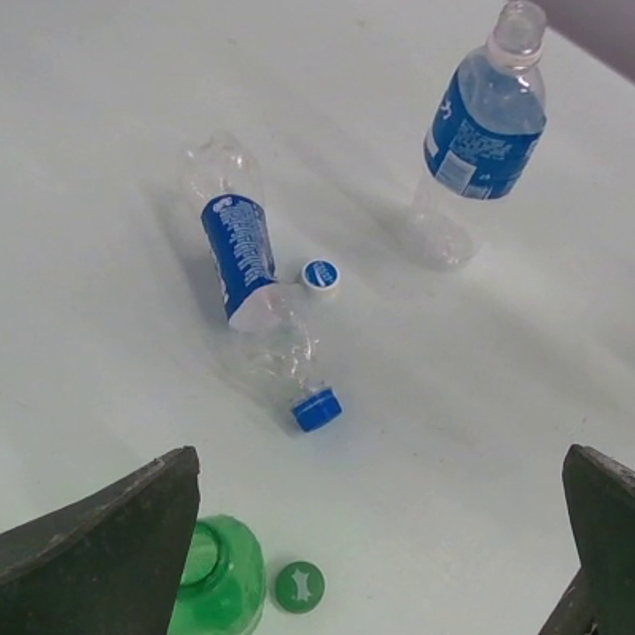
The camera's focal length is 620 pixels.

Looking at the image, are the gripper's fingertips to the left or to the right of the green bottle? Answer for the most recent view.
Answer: right
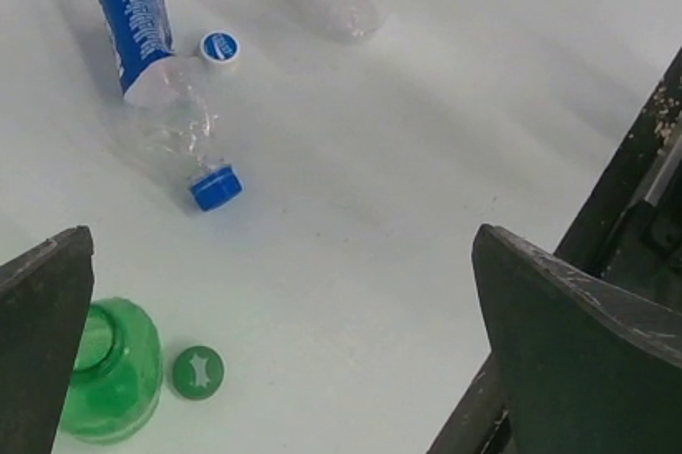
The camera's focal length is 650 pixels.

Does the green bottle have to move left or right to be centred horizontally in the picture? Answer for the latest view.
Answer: right
